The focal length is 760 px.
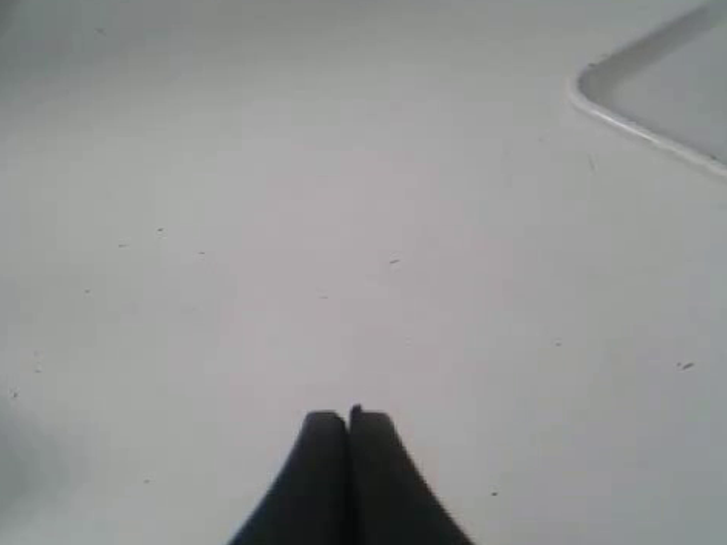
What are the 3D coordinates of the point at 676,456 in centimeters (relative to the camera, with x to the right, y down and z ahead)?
(10.6, 6.2, 26.4)

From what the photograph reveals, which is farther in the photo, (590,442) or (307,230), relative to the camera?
(307,230)

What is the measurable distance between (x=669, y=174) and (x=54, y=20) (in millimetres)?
437

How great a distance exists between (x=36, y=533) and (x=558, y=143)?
11.88 inches

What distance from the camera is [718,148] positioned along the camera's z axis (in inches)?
15.37

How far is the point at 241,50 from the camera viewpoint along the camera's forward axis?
504 millimetres

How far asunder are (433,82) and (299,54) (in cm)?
9.5

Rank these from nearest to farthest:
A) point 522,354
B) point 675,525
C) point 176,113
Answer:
point 675,525
point 522,354
point 176,113

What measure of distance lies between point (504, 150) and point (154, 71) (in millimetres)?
237

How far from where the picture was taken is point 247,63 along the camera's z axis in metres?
0.489

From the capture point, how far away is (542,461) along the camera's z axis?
264 millimetres

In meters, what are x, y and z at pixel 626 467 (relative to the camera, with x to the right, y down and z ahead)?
(0.088, 0.066, 0.261)

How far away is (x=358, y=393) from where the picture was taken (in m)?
0.289

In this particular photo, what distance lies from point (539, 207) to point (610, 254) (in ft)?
0.141

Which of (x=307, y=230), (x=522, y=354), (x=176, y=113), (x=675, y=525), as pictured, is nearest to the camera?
(x=675, y=525)

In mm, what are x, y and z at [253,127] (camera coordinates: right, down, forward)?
(-63, -84, 432)

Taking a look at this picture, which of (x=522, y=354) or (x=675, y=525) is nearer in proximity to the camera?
(x=675, y=525)

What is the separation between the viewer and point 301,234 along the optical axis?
360 mm

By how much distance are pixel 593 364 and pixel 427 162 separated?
14.9 cm

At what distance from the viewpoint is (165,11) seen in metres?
0.555

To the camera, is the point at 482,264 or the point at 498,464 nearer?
the point at 498,464

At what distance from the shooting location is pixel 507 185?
37.9 centimetres

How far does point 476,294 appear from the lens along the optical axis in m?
0.324
